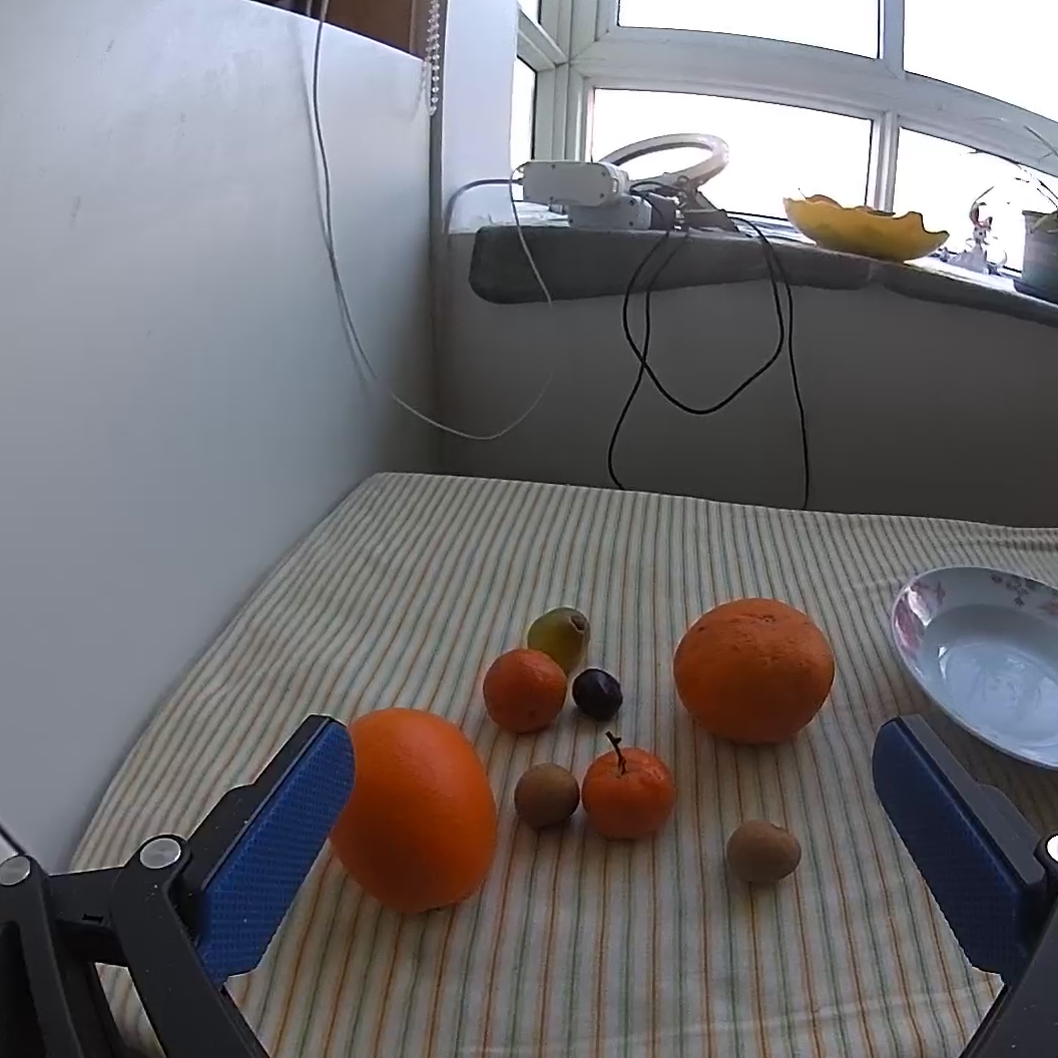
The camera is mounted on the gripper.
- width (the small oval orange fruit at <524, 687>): 4.0 cm
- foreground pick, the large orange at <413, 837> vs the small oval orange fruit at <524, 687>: the large orange
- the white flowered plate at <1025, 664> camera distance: 31.5 cm
